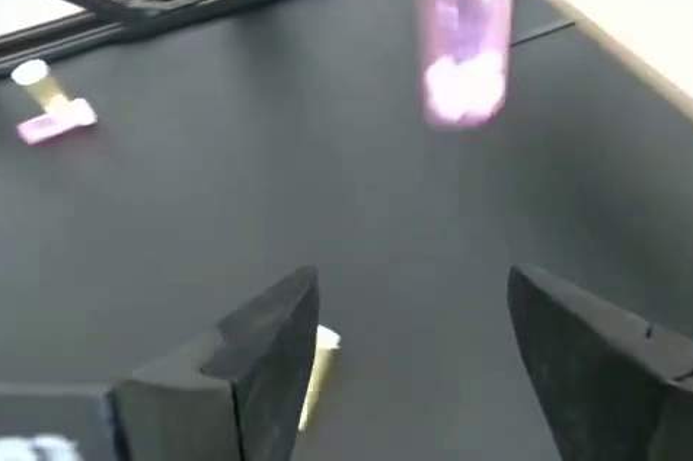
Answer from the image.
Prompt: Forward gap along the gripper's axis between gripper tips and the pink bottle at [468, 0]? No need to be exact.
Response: It's 4 cm.

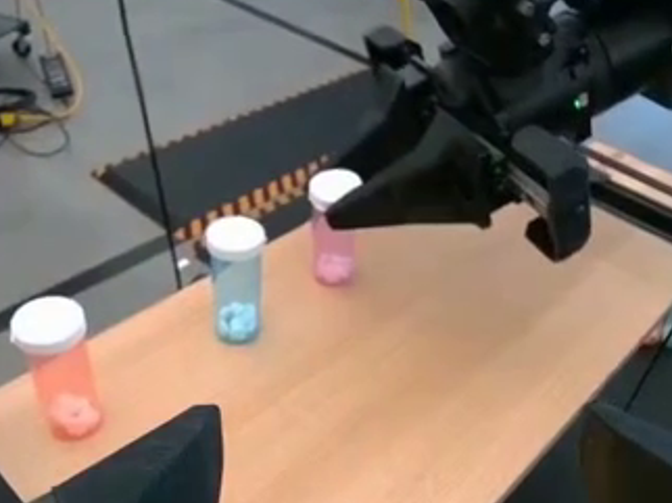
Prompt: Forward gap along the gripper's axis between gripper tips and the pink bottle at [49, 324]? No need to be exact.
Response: It's 14 cm.

